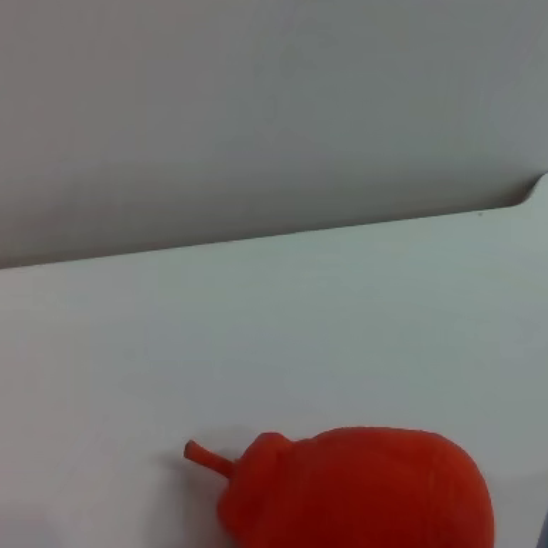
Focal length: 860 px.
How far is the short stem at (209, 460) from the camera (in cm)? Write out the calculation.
True size ≈ 1.8 cm
Endpoints: (185, 447), (232, 473)
Size in the image = √((232 − 185)² + (473 − 447)²) = 54 px
Depth = focal length × true size ÷ size in the image = 860 × 1.8 ÷ 54 = 28.7 cm
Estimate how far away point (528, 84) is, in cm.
43.8
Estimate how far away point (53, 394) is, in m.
0.304
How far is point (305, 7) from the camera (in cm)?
32.6
